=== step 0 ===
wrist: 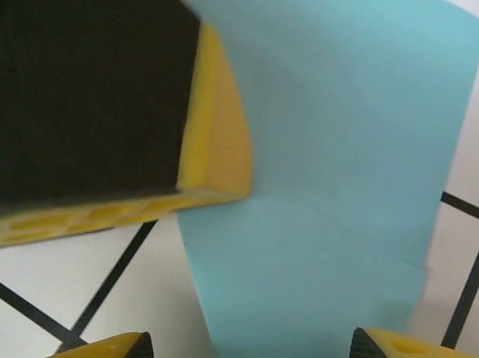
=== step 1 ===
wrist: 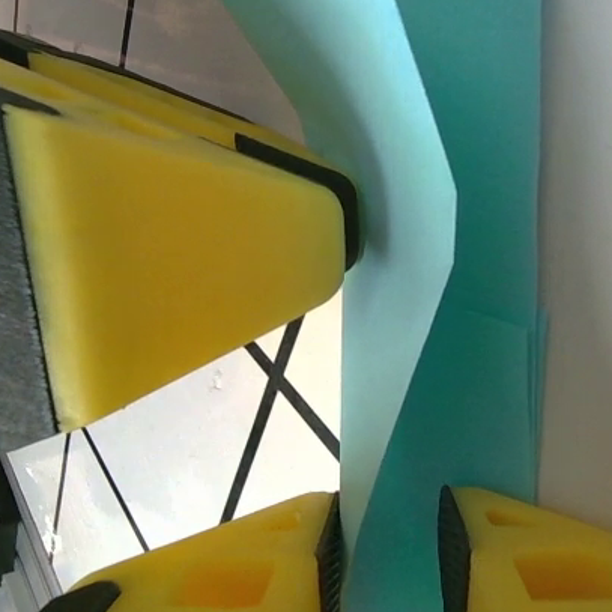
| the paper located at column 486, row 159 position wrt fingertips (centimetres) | 1.3 to the right, 5.3 up, 1.4 forward |
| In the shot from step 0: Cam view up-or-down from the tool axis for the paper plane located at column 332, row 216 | up |
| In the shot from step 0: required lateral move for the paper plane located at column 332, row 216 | right |
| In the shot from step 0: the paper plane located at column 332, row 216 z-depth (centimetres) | 12.7 |
